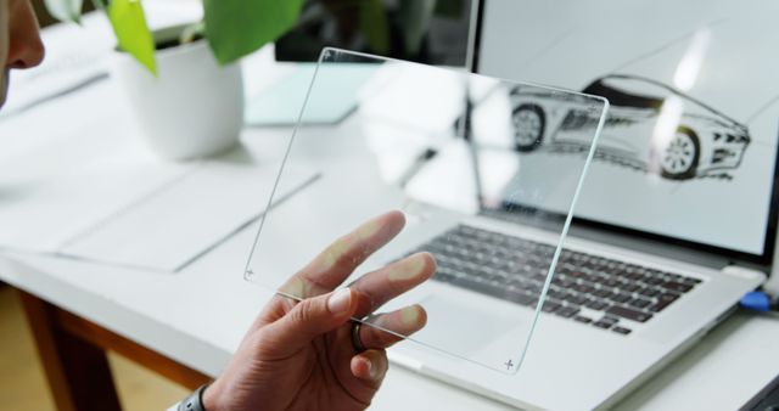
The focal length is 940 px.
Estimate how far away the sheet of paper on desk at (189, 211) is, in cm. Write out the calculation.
Edges: (61, 253), (316, 173)
True span ≈ 30.5 cm
Apparent span = √((316 − 61)² + (253 − 173)²) = 267 px
Distance from the camera = focal length × true span / apparent span = 940 × 30.5 / 267 = 107.4 cm
